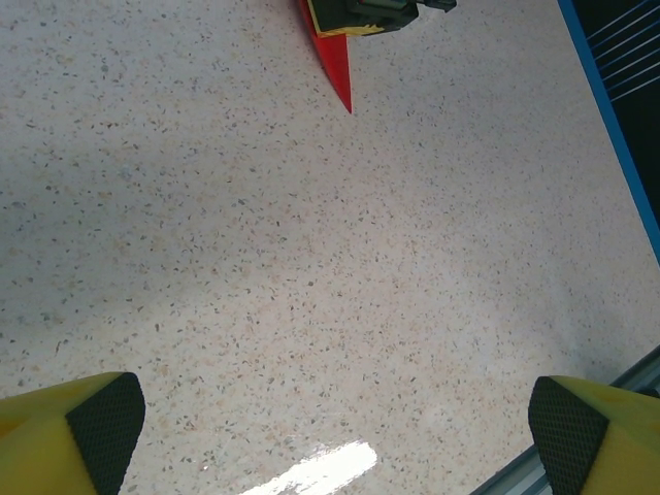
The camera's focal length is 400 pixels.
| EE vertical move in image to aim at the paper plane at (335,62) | up |
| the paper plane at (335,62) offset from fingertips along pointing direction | 30.1 cm |
